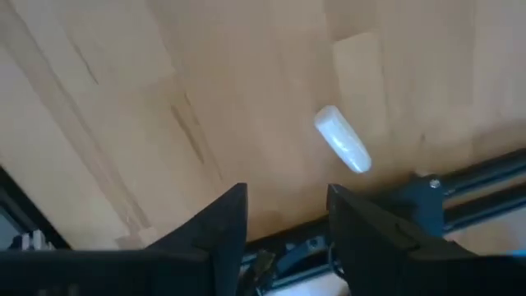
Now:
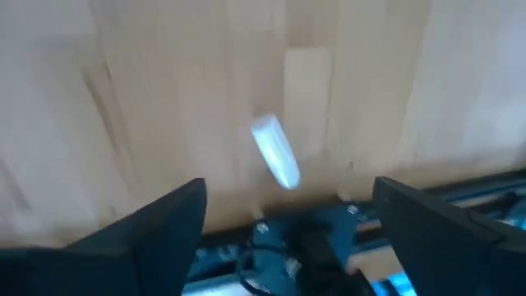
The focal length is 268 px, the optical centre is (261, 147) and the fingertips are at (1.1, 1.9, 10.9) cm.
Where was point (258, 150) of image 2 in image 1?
[325, 142]
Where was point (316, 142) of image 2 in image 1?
[381, 123]
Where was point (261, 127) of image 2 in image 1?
[324, 120]
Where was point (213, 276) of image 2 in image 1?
[307, 268]
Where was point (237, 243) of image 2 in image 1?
[324, 234]
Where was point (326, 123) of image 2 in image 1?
[387, 102]
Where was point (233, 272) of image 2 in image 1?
[327, 262]
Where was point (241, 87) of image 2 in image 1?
[298, 87]
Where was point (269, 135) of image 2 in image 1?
[332, 125]
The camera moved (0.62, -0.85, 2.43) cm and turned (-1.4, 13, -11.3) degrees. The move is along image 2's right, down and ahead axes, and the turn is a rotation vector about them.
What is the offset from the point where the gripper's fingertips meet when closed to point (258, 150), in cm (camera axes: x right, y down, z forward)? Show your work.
Same point in image 1: (325, 142)
Lens distortion: small
With the camera's turn undone = (325, 142) rotated by (1.4, -13, 11.3) degrees = (264, 142)
Shift in y = 142 - 150 = -8 px, too small to triangulate
Depth by eye ~ 26.6 cm
Right of the camera = (x - centre x) * depth / focal length = (258 - 261) * 26.6 / 268 = -0.3 cm
Down from the camera = (y - centre y) * depth / focal length = (150 - 147) * 26.6 / 268 = 0.3 cm
Offset = (right, down, depth) - fingertips = (-0.3, 0.3, 26.6) - (1.1, 1.9, 10.9) = (-1.4, -1.6, 15.7) cm
Between the fingers? no
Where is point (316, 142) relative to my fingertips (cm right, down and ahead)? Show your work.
Same point in image 1: (381, 123)
Lens distortion: small
With the camera's turn undone = (381, 123) rotated by (1.4, -13, 11.3) degrees = (317, 135)
Shift in y = 135 - 142 = -7 px, too small to triangulate
Depth by eye ~ 27.7 cm
Right of the camera = (x - centre x) * depth / focal length = (316 - 261) * 27.7 / 268 = 5.7 cm
Down from the camera = (y - centre y) * depth / focal length = (142 - 147) * 27.7 / 268 = -0.5 cm
Offset = (right, down, depth) - fingertips = (5.7, -0.5, 27.7) - (1.1, 1.9, 10.9) = (4.6, -2.4, 16.8) cm
Between the fingers? no
